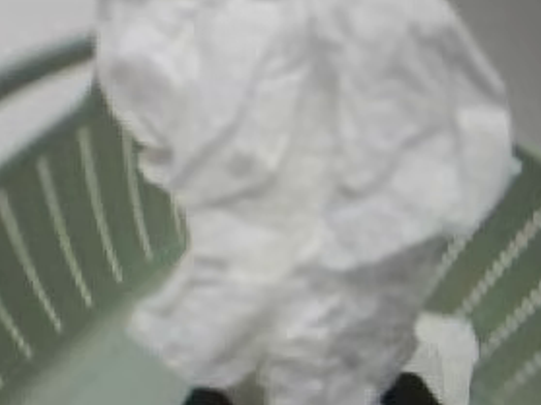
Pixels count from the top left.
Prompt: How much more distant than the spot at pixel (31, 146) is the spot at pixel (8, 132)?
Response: about 95 mm

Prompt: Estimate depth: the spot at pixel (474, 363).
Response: about 238 mm

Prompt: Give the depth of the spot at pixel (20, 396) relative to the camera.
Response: about 235 mm

